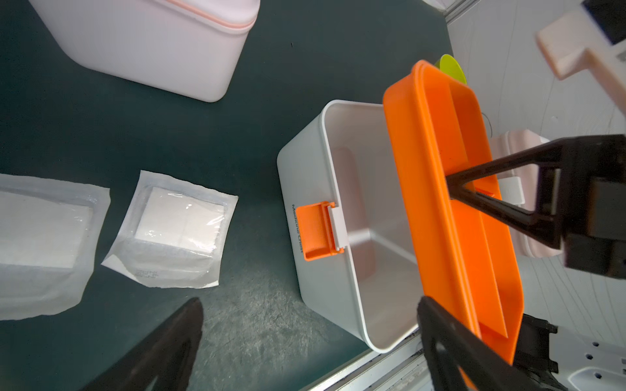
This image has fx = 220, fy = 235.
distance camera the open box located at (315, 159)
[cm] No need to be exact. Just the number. 21
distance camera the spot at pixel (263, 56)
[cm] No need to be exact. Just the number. 32
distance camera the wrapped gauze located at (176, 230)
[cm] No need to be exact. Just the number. 23
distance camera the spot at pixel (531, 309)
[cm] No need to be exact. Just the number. 56
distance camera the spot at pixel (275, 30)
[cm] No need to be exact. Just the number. 34
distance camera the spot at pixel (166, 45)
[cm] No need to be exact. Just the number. 18
